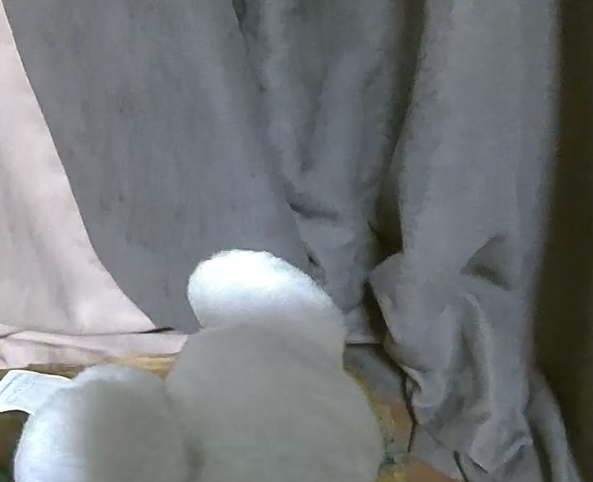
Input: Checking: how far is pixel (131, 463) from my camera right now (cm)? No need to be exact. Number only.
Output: 8
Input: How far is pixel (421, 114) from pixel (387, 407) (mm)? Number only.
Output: 299
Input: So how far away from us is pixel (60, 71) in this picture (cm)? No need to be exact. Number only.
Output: 31
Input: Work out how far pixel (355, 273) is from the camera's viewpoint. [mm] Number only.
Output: 409
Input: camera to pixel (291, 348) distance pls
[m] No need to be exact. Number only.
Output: 0.11
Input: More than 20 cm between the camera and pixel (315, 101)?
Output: Yes.
